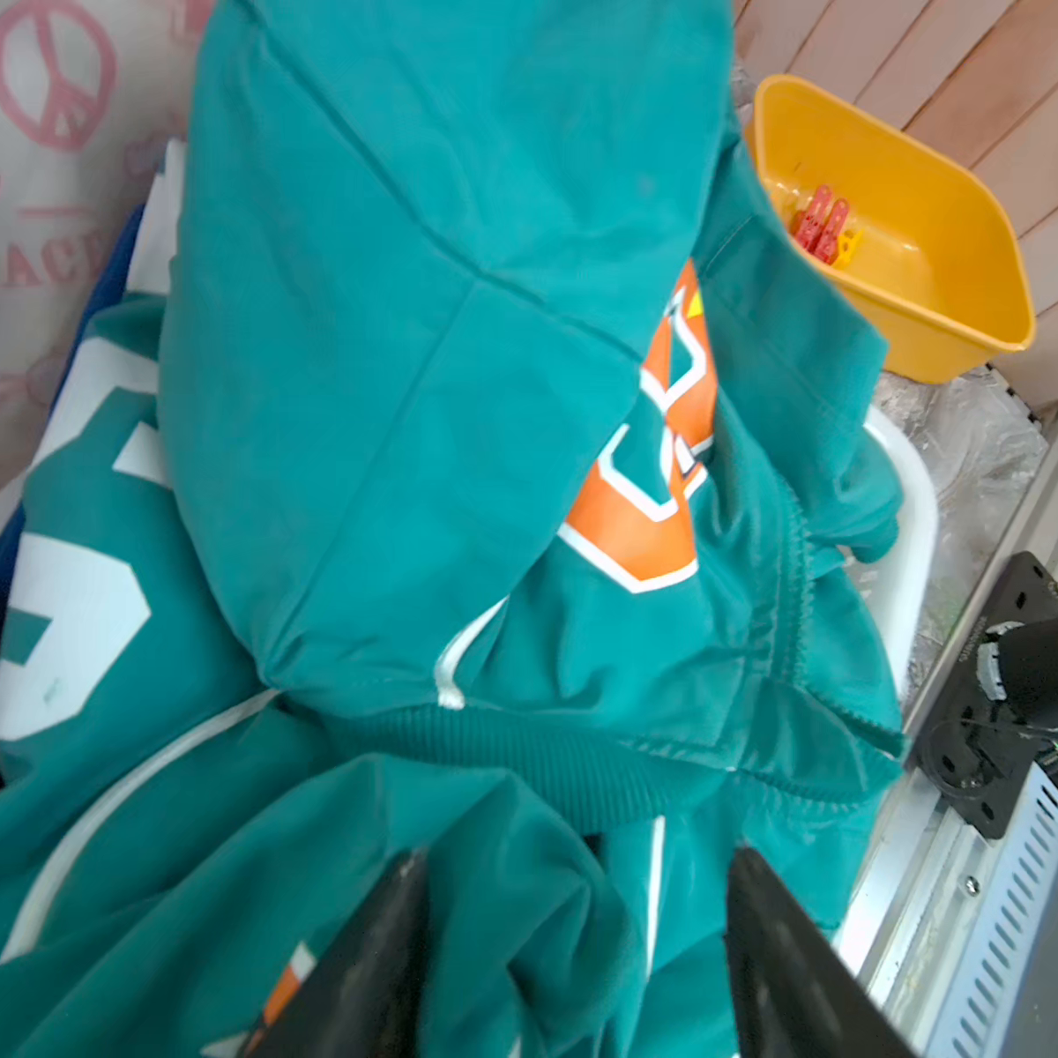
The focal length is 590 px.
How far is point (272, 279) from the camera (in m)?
0.100
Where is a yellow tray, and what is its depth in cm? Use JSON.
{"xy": [934, 273], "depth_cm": 50.2}
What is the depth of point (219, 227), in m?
0.099
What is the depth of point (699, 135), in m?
0.117
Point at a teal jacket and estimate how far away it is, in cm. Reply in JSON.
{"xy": [458, 487], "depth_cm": 11.2}
